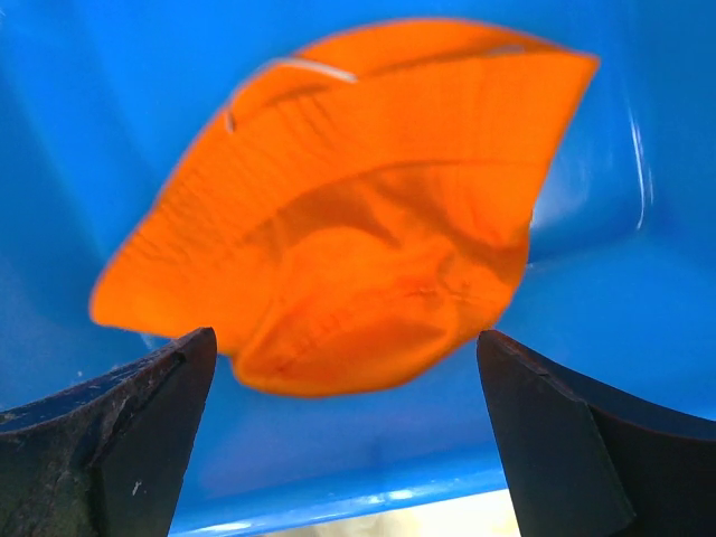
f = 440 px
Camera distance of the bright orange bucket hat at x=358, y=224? 9.4 inches
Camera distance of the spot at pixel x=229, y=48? 9.3 inches
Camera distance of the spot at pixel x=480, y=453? 6.4 inches
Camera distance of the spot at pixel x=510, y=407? 4.7 inches
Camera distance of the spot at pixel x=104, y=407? 3.2 inches
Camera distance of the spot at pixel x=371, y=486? 6.7 inches
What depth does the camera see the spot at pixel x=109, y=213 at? 10.7 inches
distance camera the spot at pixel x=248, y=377 9.8 inches
